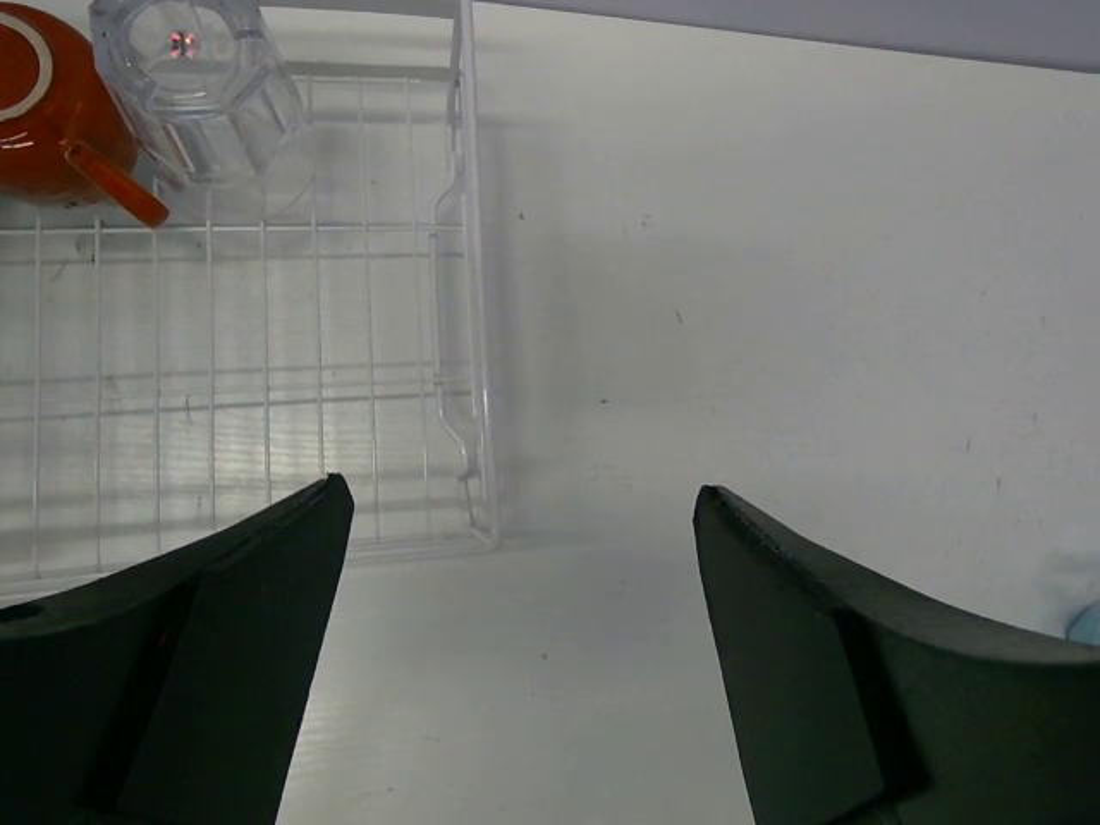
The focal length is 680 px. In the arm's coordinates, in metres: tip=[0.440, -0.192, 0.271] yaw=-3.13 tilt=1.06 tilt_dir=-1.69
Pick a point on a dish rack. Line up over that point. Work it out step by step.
Dish rack: pixel (196, 368)
Where the gripper would land: (439, 513)
Offset right in the image ≈ -0.139 m
Offset up in the image ≈ 0.078 m
Image right, in the arm's axes = (cos(yaw), sin(yaw)) = (cos(-3.13), sin(-3.13)) = (-1.000, -0.012)
Image up, in the arm's axes = (-sin(yaw), cos(yaw)) = (0.012, -1.000)
Move = offset right · image right + offset up · image up = -0.139 · (-1.000, -0.012) + 0.078 · (0.012, -1.000) = (0.140, -0.076) m
Target = tip + move = (0.440, -0.192) + (0.140, -0.076) = (0.580, -0.268) m
Length of the move = √(0.140² + (-0.076)²) = 0.159 m
Lined up before the move (within 0.02 m)? 0.159 ≥ 0.02, so no
